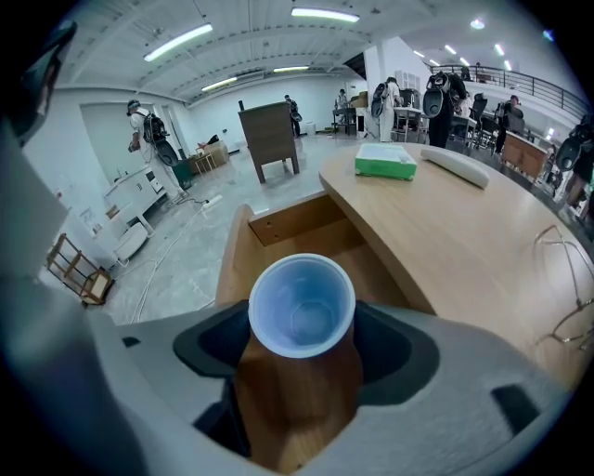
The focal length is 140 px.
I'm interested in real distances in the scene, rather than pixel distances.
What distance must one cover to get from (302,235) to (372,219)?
0.16 m

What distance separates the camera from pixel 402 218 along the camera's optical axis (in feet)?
0.30

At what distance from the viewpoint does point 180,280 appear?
2.101 feet

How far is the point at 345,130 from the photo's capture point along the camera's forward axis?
4.25 meters

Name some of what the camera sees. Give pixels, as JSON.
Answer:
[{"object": "empty cup", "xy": [302, 304]}]

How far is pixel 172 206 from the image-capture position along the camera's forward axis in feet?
5.54

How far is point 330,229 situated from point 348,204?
0.409ft

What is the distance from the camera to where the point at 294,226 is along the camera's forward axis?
0.786 ft

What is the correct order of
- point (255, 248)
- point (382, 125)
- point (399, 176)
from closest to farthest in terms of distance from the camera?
1. point (399, 176)
2. point (255, 248)
3. point (382, 125)

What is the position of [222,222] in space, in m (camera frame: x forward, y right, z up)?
(1.011, -0.596, 0.077)

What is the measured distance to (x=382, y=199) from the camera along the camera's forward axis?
11.1 cm

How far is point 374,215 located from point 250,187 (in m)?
1.57

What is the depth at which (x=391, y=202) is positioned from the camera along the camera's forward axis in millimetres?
107

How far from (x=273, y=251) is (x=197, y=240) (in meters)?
0.97

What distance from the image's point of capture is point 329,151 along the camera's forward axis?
2228 mm

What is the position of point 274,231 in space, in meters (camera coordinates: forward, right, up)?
(0.237, -0.041, 0.003)

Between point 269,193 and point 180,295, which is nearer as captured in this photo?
point 180,295

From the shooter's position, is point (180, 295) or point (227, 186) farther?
point (227, 186)
